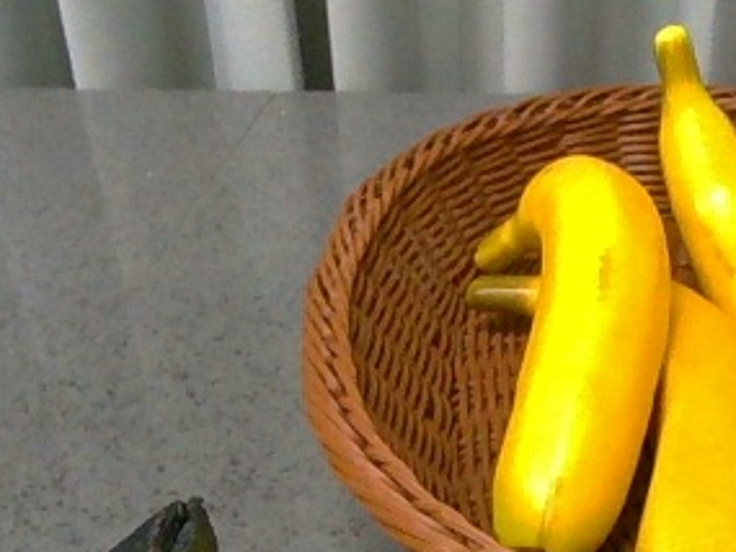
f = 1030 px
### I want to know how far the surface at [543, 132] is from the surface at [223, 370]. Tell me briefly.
Just about 7 in.

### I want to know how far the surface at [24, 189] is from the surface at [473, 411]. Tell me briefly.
Just about 12 in.

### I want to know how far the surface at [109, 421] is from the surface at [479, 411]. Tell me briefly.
Just about 5 in.

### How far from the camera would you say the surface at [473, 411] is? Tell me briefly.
I'd say 14 in.

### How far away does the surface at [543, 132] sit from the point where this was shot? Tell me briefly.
Roughly 18 in.

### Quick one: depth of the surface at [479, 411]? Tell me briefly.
Roughly 14 in from the viewpoint.

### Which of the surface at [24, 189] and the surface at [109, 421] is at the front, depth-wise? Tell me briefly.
The surface at [109, 421].

